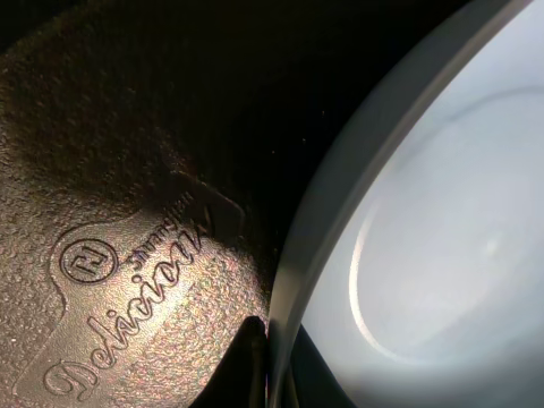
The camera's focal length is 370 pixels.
Depth reading at the spot at [236, 372]?
6.4 cm

Tell me the distance between the camera and the spot at [167, 186].
9.7 cm

For this image, determine the depth of the spot at [142, 181].
9.5 cm

What's the as-the-crow-flies distance from the spot at [530, 37] to the spot at [171, 128]?
10.0 cm

Check whether the spot at [371, 363] lies at a greater depth than the spot at [299, 53]. Return a boolean.
true

What's the camera depth reading for the spot at [530, 37]?
10.0 cm

